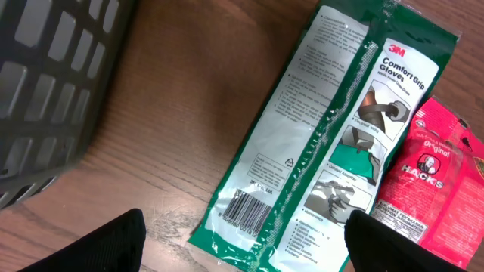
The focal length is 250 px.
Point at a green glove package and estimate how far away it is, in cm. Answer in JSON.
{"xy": [370, 57], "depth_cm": 22.9}
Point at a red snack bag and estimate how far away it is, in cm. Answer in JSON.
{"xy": [429, 207], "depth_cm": 21.3}
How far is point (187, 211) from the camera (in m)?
0.23
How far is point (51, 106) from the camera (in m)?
0.15
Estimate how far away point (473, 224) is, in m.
0.21
